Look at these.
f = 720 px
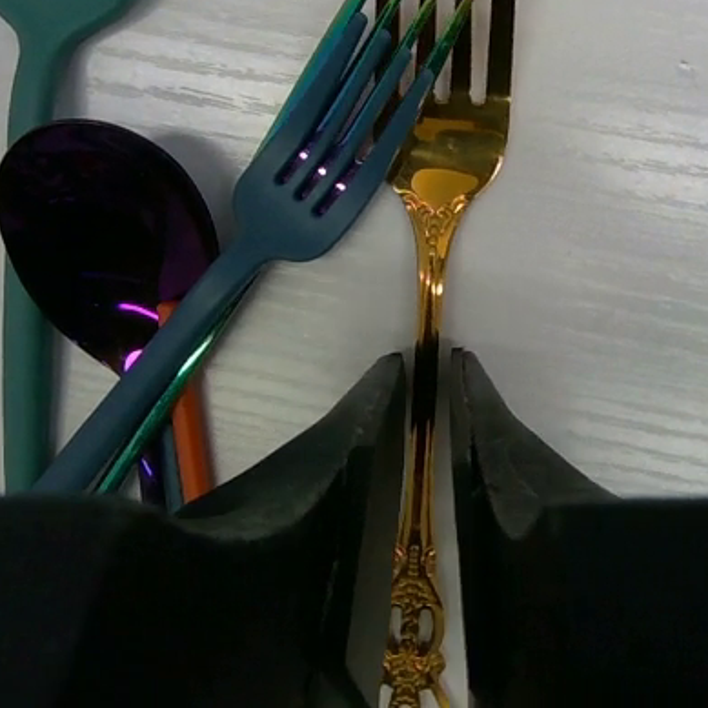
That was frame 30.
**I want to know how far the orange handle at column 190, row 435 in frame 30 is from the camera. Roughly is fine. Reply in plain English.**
The depth of the orange handle at column 190, row 435 in frame 30 is 6 in.

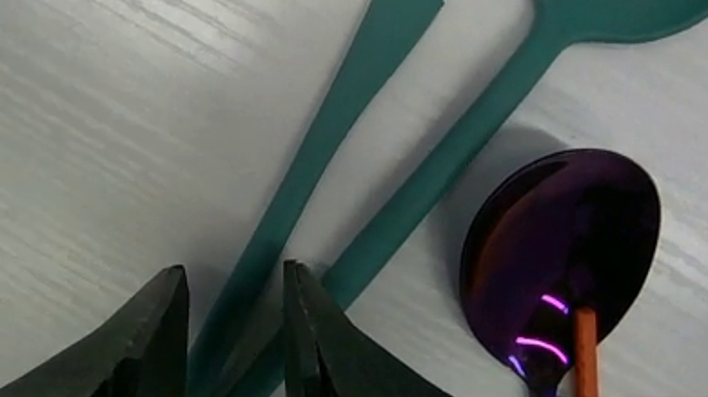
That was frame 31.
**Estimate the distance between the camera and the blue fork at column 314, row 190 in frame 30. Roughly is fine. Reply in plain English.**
Seen from the camera, the blue fork at column 314, row 190 in frame 30 lies at a depth of 6 in.

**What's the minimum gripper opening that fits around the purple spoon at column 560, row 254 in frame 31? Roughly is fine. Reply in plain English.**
The real-world width of the purple spoon at column 560, row 254 in frame 31 is close to 2 in.

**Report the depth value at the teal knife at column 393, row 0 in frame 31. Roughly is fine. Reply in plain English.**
The camera sees the teal knife at column 393, row 0 in frame 31 at a depth of 6 in.

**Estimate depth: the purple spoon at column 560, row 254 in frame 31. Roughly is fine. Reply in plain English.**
The estimated depth of the purple spoon at column 560, row 254 in frame 31 from the camera is 5 in.

